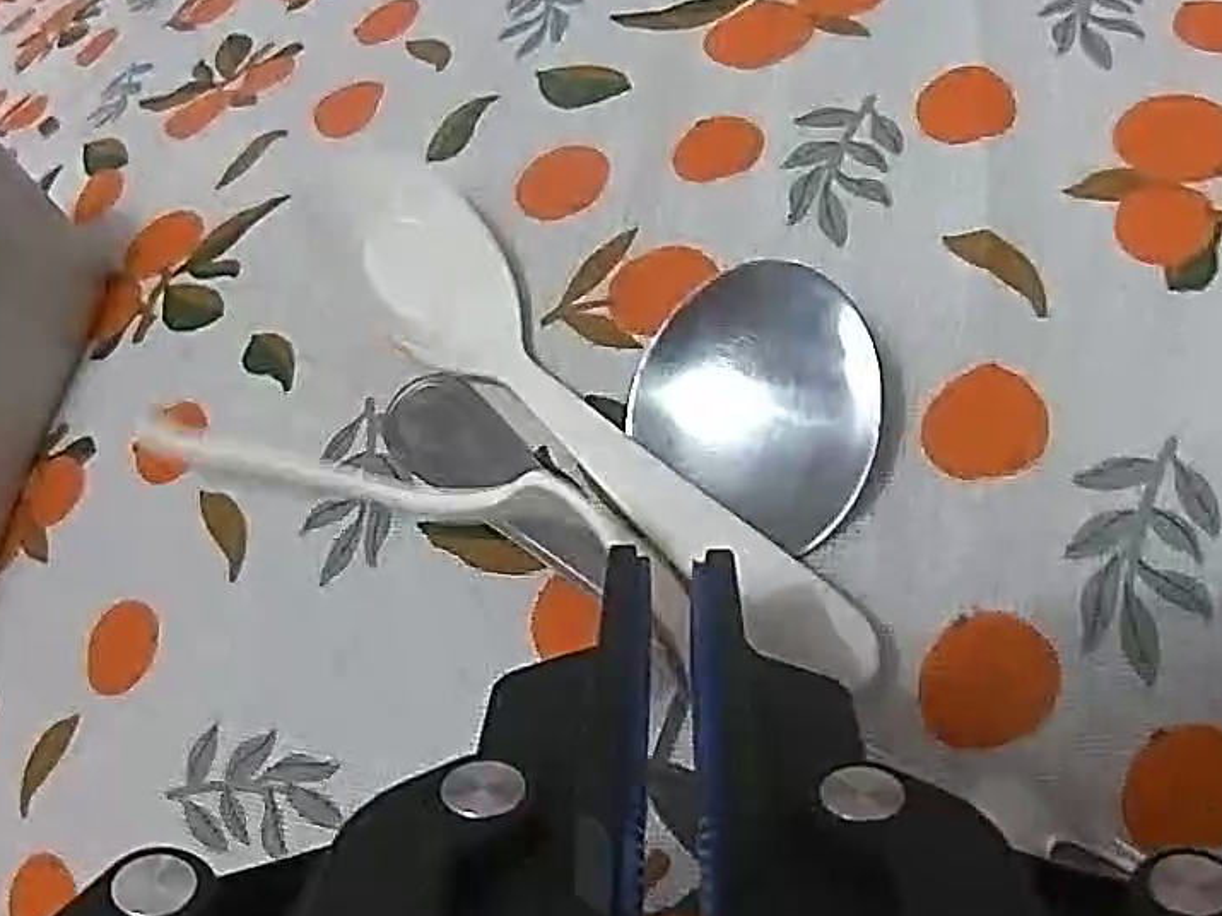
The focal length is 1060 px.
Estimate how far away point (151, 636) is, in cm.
18.6
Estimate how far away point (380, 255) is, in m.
0.230
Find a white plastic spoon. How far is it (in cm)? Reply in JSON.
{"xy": [470, 282], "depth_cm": 21.5}
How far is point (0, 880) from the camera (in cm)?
16.0
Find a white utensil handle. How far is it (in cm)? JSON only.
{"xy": [298, 469], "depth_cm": 20.0}
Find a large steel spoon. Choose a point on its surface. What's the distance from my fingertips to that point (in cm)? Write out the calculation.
Where the fingertips would meet: pixel (677, 616), depth ≈ 12.9 cm
Large steel spoon: pixel (763, 395), depth ≈ 17.0 cm
Ahead = object depth - fingertip depth = 17.0 - 12.9 = 4.1 cm
Right of the fingertips ≈ 1.4 cm
Down from the fingertips ≈ -2.5 cm
Distance = √(ahead² + right² + down²) = √(4.1² + 1.4² + (-2.5)²) = 5.0 cm
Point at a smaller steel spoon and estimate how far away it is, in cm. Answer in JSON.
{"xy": [455, 436], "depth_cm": 19.4}
